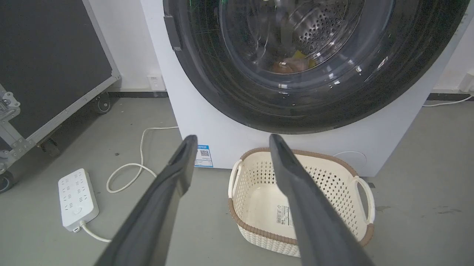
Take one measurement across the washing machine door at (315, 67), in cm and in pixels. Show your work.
Actual size ≈ 46.8 cm
Opposite edges: (182, 67), (430, 67)
Size in pixels = 430 − 182 = 248 px
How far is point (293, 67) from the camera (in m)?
0.422
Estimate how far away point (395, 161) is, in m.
0.643
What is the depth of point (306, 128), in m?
0.425
